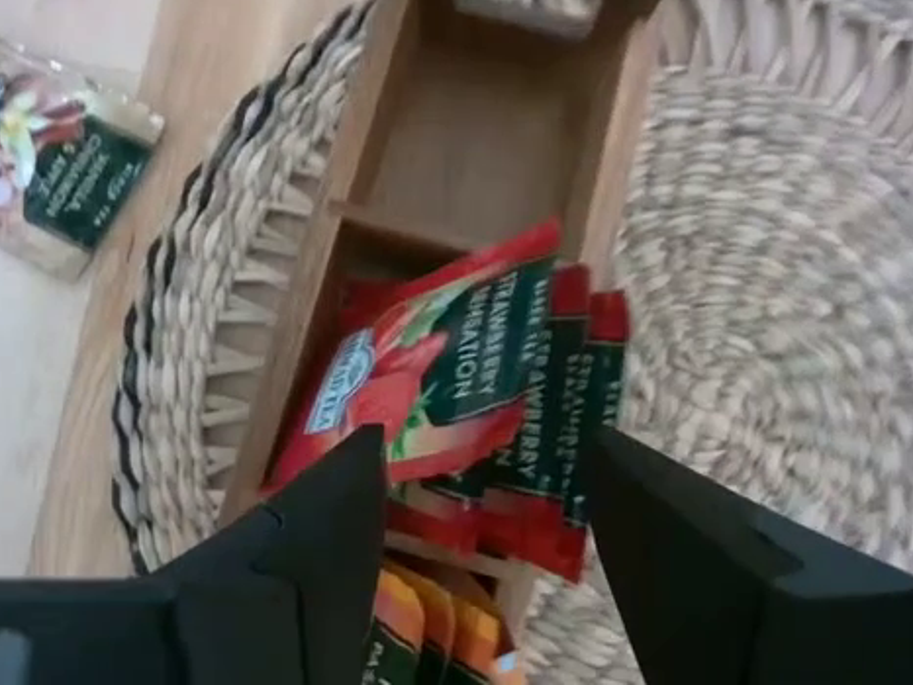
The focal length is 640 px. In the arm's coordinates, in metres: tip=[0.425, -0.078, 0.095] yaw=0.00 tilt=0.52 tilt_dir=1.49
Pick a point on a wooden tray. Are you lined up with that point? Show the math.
Wooden tray: at (490, 124)
Going straight down, the gripper lands at: (473, 444)
Gap right in the picture ~ 0.015 m
Gap up in the picture ~ 0.107 m
Picture right, in the arm's axes = (cos(yaw), sin(yaw)) = (cos(0.00), sin(0.00)) = (1.000, 0.000)
Picture up, in the arm's axes = (-sin(yaw), cos(yaw)) = (0.000, 1.000)
Move = gap right * picture right + gap up * picture up = 0.015 * (1.000, 0.000) + 0.107 * (0.000, 1.000) = (0.015, 0.107) m
Goal = tip + move = (0.425, -0.078) + (0.015, 0.107) = (0.440, 0.029) m
Length of the move = sqrt(0.015**2 + 0.107**2) = 0.108 m
Lined up (within 0.02 m)? 0.108 >= 0.02, so no
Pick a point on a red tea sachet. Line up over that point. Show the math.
Red tea sachet: at (426, 374)
Going straight down, the gripper lands at: (473, 444)
Gap right in the picture ~ -0.009 m
Gap up in the picture ~ 0.015 m
Picture right, in the arm's axes = (cos(yaw), sin(yaw)) = (cos(0.00), sin(0.00)) = (1.000, 0.000)
Picture up, in the arm's axes = (-sin(yaw), cos(yaw)) = (0.000, 1.000)
Move = gap right * picture right + gap up * picture up = -0.009 * (1.000, 0.000) + 0.015 * (0.000, 1.000) = (-0.009, 0.015) m
Goal = tip + move = (0.425, -0.078) + (-0.009, 0.015) = (0.416, -0.063) m
Length of the move = sqrt((-0.009)**2 + 0.015**2) = 0.017 m
Lined up to begin with (within 0.02 m)? 0.017 < 0.02, so yes
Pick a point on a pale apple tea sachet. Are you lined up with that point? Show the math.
Pale apple tea sachet: at (24, 159)
Going straight down, the gripper lands at: (473, 444)
Gap right in the picture ~ -0.142 m
Gap up in the picture ~ 0.094 m
Picture right, in the arm's axes = (cos(yaw), sin(yaw)) = (cos(0.00), sin(0.00)) = (1.000, 0.000)
Picture up, in the arm's axes = (-sin(yaw), cos(yaw)) = (0.000, 1.000)
Move = gap right * picture right + gap up * picture up = -0.142 * (1.000, 0.000) + 0.094 * (0.000, 1.000) = (-0.142, 0.094) m
Goal = tip + move = (0.425, -0.078) + (-0.142, 0.094) = (0.283, 0.016) m
Length of the move = sqrt((-0.142)**2 + 0.094**2) = 0.170 m
Lined up (within 0.02 m)? 0.170 >= 0.02, so no
